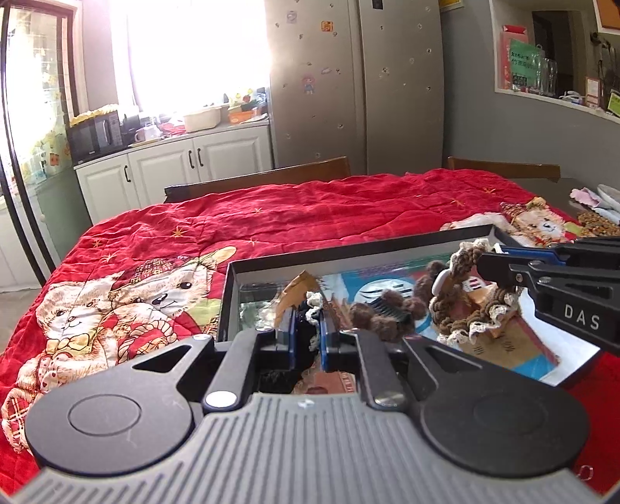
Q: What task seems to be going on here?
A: Handling fuzzy loops at a tray
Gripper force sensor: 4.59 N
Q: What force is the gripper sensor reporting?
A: The gripper force sensor reads 4.59 N.
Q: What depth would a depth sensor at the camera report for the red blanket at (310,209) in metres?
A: 0.442 m
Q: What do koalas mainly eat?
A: Koalas mainly eat eucalyptus leaves.
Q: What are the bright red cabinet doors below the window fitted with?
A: Dark handles, but the doors are white.
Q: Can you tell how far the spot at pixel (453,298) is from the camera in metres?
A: 0.223 m
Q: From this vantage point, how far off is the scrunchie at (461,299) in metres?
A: 0.238 m
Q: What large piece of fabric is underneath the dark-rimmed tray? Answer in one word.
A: Quilt
